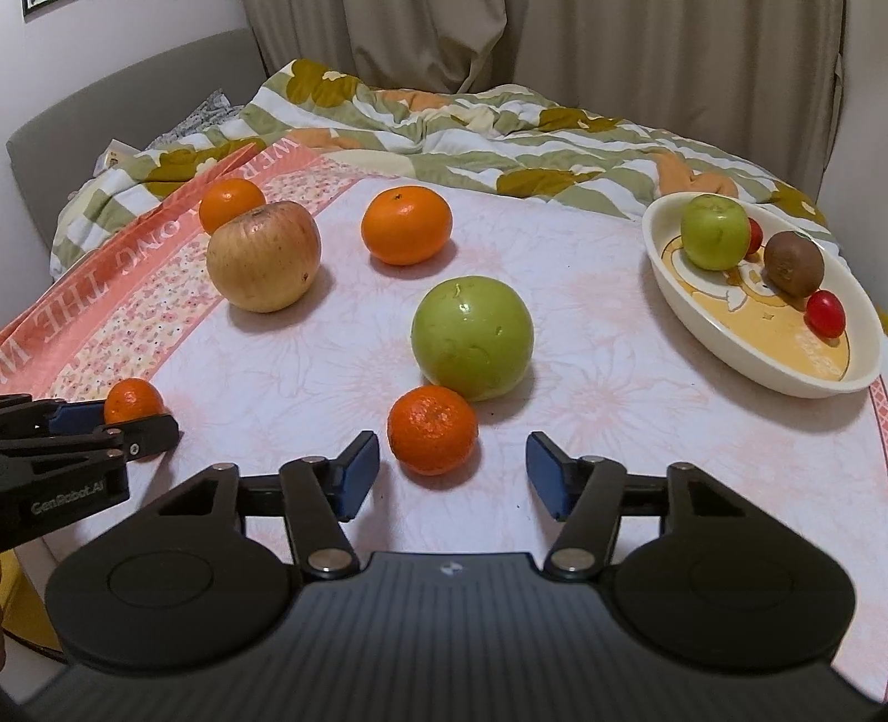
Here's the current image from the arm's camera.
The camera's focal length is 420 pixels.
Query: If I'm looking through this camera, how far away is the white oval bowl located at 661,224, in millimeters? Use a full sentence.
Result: From the lens, the white oval bowl located at 661,224 is about 258 mm away.
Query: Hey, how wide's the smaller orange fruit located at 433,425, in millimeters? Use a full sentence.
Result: For the smaller orange fruit located at 433,425, the width is 35 mm.
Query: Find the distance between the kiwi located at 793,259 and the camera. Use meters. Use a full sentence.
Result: Relative to the camera, the kiwi located at 793,259 sits at a depth of 0.210 m.
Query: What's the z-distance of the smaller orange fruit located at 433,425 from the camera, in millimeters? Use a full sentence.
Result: The smaller orange fruit located at 433,425 lies at roughly 154 mm from the camera.
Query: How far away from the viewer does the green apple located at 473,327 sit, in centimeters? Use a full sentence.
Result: Measured from the camera, the green apple located at 473,327 is 16.6 cm away.
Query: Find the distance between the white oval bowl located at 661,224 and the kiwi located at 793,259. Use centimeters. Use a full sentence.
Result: The white oval bowl located at 661,224 and the kiwi located at 793,259 sit about 10.6 cm from each other.
